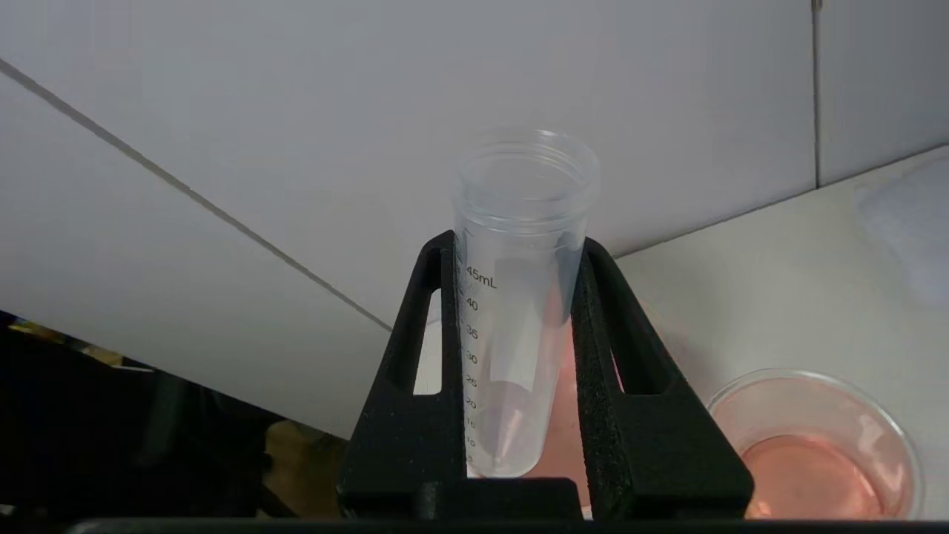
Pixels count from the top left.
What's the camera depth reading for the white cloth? The distance from the camera to the white cloth is 12.7 inches.
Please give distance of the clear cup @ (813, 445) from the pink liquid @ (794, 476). Going straight from the clear cup @ (813, 445) to the pink liquid @ (794, 476) covers 0.9 inches.
